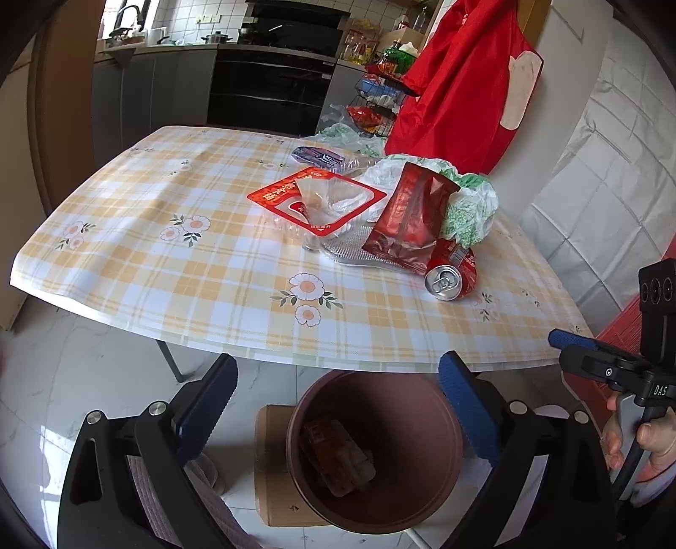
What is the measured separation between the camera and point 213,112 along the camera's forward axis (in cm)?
157.4

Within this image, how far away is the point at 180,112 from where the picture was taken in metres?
1.47

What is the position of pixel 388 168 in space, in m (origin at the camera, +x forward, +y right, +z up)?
(0.372, 0.081, 0.175)

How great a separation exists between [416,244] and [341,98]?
183.7 centimetres

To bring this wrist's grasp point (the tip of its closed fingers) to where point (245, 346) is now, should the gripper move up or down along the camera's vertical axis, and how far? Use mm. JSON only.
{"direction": "down", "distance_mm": 25}

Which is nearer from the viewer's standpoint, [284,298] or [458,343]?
[284,298]

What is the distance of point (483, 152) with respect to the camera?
1.995ft

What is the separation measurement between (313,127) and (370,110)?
65.8cm

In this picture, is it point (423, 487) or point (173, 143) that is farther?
point (173, 143)

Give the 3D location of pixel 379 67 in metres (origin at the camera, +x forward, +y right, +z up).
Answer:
(1.009, 0.227, 1.119)

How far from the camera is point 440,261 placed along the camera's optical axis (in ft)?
1.04

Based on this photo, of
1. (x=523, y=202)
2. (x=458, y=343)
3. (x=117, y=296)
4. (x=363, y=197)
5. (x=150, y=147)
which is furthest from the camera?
(x=523, y=202)

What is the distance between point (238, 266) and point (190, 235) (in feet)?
0.28

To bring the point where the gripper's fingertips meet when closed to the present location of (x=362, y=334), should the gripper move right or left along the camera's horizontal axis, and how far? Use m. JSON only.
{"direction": "right", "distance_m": 0.028}

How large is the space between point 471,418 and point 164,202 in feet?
1.37

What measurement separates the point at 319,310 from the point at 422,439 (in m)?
0.32

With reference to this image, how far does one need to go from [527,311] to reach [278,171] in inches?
21.64

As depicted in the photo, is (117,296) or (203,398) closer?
(203,398)

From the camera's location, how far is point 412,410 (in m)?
0.40

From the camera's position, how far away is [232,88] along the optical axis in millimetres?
1456

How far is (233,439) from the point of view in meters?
0.53

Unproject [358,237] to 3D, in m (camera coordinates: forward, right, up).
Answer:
(0.341, 0.029, 0.057)

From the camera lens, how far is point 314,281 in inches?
11.65

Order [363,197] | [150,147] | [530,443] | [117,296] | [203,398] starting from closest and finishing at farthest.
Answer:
[530,443] < [203,398] < [117,296] < [363,197] < [150,147]

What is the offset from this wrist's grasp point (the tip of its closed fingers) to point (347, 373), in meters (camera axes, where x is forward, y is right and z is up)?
(0.221, 0.015, -0.097)

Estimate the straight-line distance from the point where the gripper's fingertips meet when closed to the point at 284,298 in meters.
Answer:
0.15

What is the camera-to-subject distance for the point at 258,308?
9.85 inches
